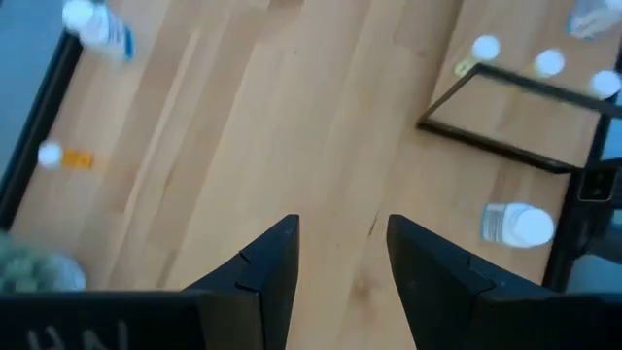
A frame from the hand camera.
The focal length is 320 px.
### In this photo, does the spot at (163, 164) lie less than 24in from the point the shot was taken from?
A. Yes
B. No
A.

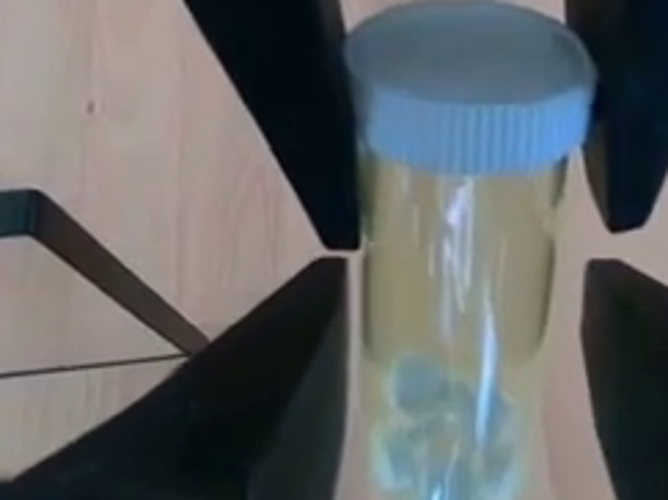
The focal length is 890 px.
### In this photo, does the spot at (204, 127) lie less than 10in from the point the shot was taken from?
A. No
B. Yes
A.

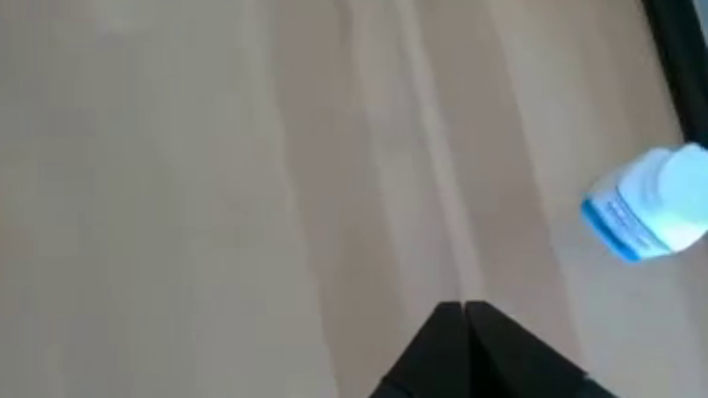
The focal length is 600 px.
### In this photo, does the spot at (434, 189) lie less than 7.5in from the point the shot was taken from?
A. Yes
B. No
B.

